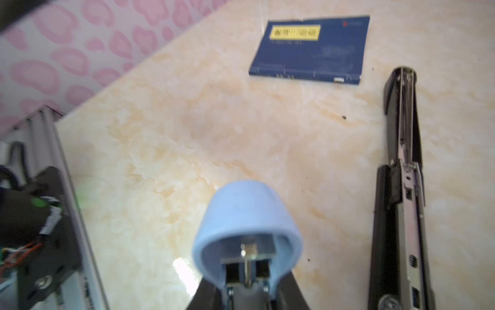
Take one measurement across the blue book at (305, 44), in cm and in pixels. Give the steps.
Real size ≈ 18.2 cm
Edge pixels: (261, 41), (364, 50)
Size in pixels = sqrt((364 - 261)^2 + (50 - 41)^2) = 103 px
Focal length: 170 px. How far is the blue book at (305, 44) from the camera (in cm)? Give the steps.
Depth = focal length * real size / size in pixels = 170 * 18.2 / 103 = 30.0 cm
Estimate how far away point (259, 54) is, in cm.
33.4
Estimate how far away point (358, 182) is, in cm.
20.3
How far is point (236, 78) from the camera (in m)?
0.33
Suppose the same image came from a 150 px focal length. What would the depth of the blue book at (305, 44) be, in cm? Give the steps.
Depth = focal length * real size / size in pixels = 150 * 18.2 / 103 = 26.5 cm
